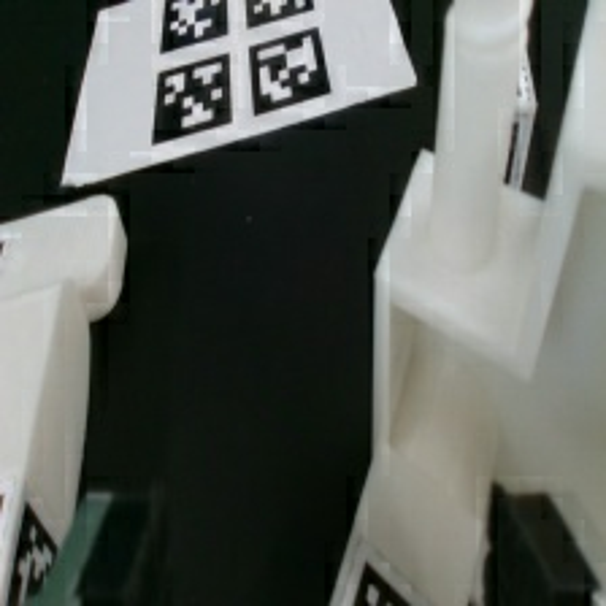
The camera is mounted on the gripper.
Please tell me whether the spot at pixel <458, 39> or the spot at pixel <55, 382> is farther from the camera.
the spot at pixel <55, 382>
Please tell me whether the spot at pixel <323, 396> or the spot at pixel <271, 128> is farther from the camera.
the spot at pixel <271, 128>
Please tell me whether the spot at pixel <415, 58> or the spot at pixel <220, 231> is farther from the camera.
the spot at pixel <415, 58>
Estimate how far the spot at pixel <458, 39> lies from the spot at pixel <271, 128> in the physical scene. No need to be exact. Don't use digits.
eighteen centimetres
Depth estimate for the spot at pixel <520, 263>, please. No need to be exact. Don't use digits.
nine centimetres
Straight-line distance, the spot at pixel <323, 396> to the spot at pixel <415, 58>? No need to be exact. Don't use digits.
fifteen centimetres
